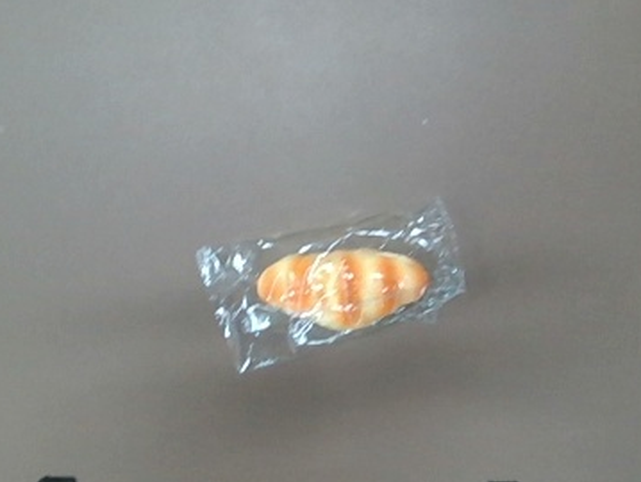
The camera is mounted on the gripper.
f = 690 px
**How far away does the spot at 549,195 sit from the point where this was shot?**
0.544 m

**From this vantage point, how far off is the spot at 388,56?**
0.527 m

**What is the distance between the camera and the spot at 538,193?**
0.544 m

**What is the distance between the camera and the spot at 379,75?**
0.529 m

